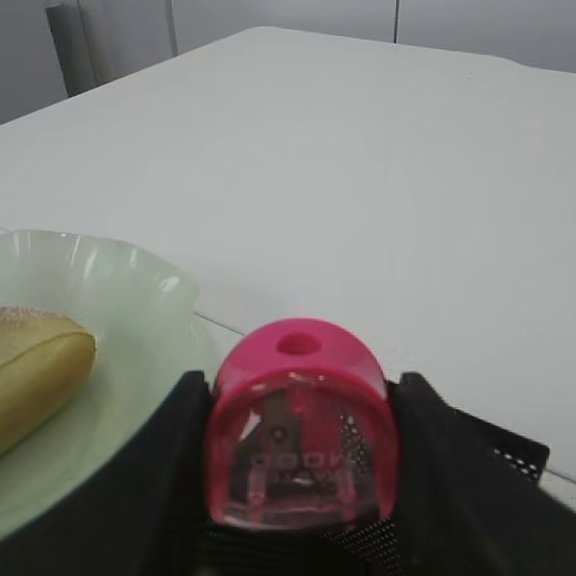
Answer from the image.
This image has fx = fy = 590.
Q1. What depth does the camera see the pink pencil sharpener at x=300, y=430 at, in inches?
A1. 4.0 in

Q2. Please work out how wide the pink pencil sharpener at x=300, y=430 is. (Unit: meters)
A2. 0.033 m

